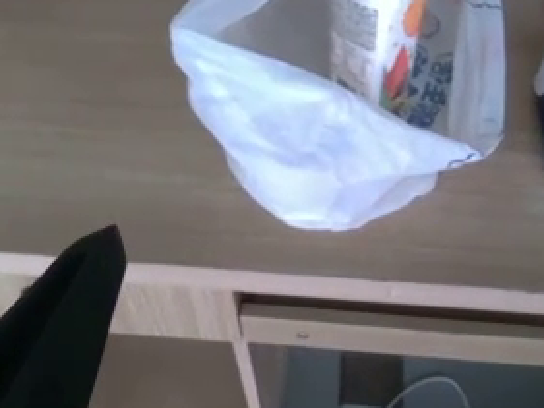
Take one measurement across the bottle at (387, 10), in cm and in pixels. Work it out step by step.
Actual span ≈ 7.1 cm
Edge pixels: (331, 7), (423, 13)
Span in pixels = √((423 - 331)² + (13 - 7)²) = 92 px
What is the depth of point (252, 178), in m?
0.438
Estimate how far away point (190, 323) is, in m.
0.585
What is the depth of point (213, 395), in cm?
105.6
